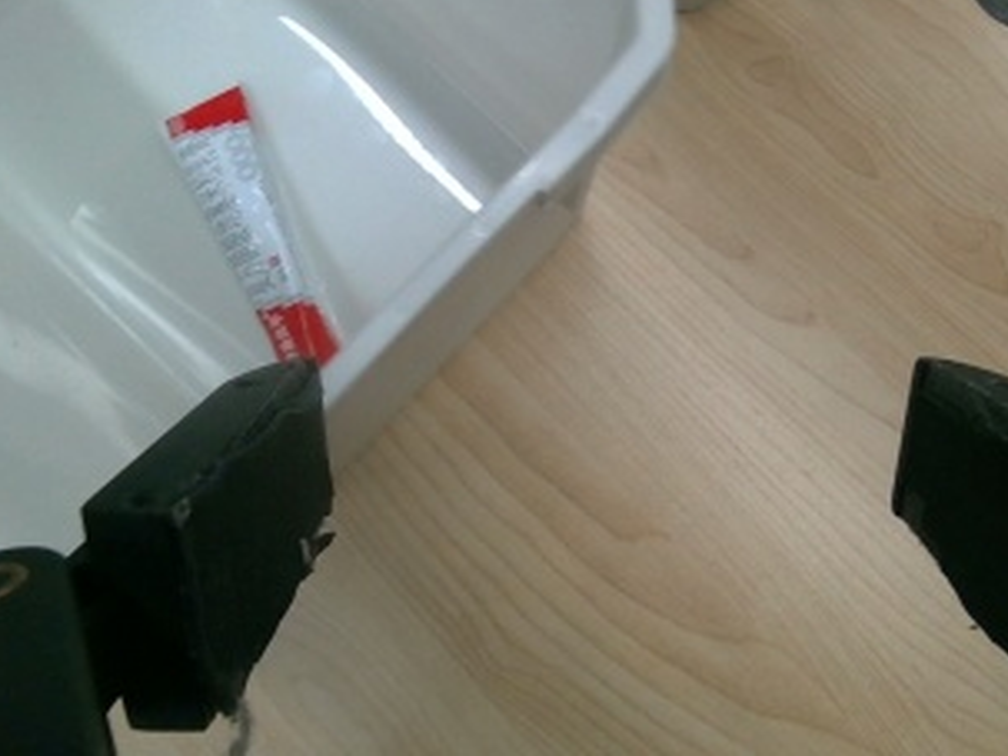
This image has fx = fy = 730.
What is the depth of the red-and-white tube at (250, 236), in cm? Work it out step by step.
Physical size ≈ 2.4 cm
Endpoints: (222, 247), (284, 223)
Size in pixels = √((284 - 222)² + (247 - 223)²) = 66 px
Depth = focal length · physical size / size in pixels = 730 · 2.4 / 66 = 26.5 cm
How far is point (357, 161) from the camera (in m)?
0.267
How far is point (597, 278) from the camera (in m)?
0.267
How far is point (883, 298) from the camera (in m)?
0.268
